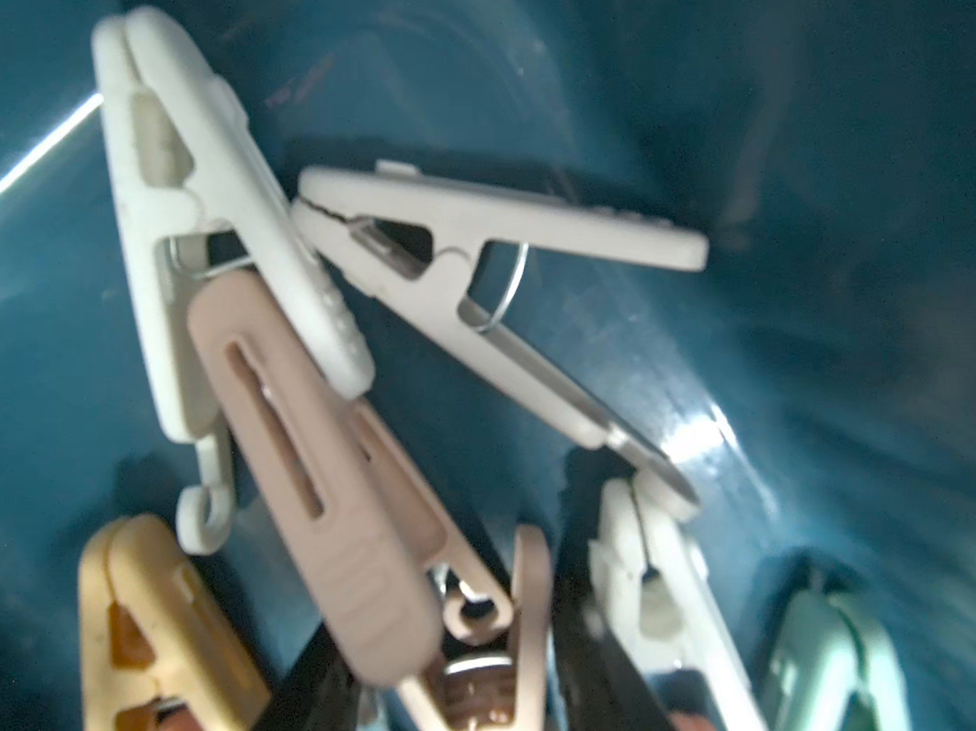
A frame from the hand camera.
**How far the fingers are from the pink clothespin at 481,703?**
1.5cm

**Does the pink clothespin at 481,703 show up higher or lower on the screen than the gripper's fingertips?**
lower

